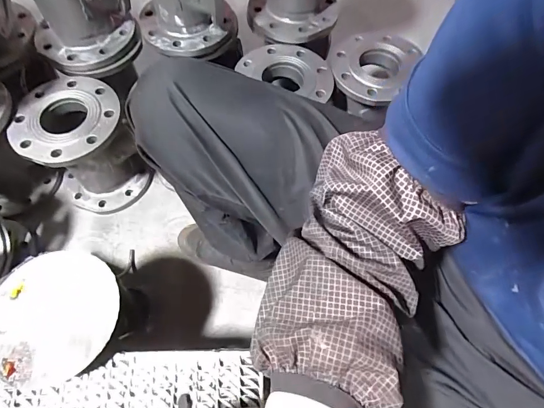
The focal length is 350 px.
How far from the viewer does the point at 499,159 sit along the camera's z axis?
0.580 ft

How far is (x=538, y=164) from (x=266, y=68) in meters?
0.595

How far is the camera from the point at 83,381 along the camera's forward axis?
1.470 ft

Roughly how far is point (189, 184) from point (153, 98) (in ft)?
0.337

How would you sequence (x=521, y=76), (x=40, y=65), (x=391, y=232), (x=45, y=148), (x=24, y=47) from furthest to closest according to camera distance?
(x=40, y=65) → (x=24, y=47) → (x=45, y=148) → (x=391, y=232) → (x=521, y=76)

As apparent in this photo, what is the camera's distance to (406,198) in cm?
21.4

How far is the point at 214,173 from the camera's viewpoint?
38.3 centimetres

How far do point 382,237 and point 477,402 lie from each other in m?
0.199

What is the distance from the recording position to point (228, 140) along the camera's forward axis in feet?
1.202

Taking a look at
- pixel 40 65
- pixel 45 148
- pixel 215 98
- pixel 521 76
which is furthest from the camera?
pixel 40 65

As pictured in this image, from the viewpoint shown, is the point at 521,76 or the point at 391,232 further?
the point at 391,232

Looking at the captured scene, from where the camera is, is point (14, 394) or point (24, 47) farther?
point (24, 47)

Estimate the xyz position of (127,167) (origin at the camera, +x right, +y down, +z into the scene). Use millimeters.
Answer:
(-340, -86, 792)

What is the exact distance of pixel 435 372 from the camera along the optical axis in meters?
0.345

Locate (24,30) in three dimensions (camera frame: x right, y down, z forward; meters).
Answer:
(-0.492, -0.346, 0.654)

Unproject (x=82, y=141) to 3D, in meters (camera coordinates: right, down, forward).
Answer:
(-0.329, -0.108, 0.582)

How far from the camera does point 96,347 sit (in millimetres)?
430

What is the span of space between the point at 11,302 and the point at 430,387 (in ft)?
1.656

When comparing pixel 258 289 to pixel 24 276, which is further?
pixel 258 289

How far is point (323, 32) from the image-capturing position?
72.5 cm

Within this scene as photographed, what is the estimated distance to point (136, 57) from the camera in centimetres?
72.0

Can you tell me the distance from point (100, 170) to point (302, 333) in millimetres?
631

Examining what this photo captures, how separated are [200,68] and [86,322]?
0.344m
